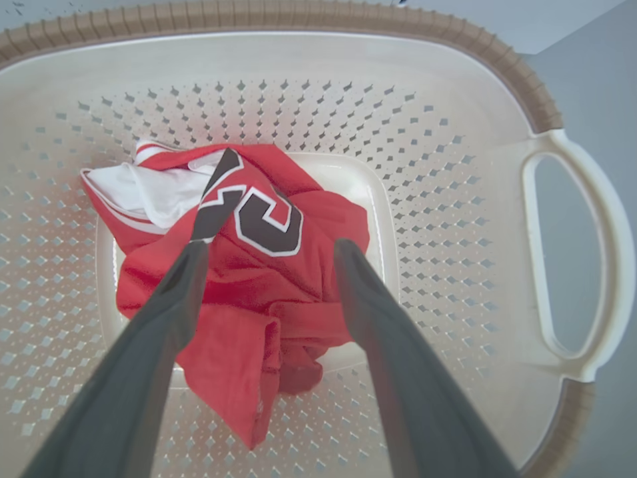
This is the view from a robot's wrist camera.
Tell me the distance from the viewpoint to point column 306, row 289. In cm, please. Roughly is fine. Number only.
19
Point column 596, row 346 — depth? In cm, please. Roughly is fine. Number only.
15
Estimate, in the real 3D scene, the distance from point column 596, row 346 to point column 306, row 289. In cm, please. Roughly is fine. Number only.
13
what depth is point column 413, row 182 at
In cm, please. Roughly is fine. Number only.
25
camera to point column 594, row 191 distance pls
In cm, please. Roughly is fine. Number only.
15
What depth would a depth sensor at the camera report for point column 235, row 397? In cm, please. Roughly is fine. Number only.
15
